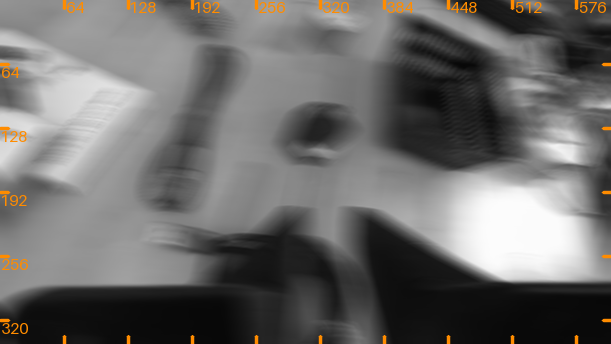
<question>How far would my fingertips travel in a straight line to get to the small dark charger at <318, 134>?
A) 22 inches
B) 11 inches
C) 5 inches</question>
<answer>C) 5 inches</answer>
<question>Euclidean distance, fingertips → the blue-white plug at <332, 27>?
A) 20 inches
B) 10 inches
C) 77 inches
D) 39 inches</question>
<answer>B) 10 inches</answer>
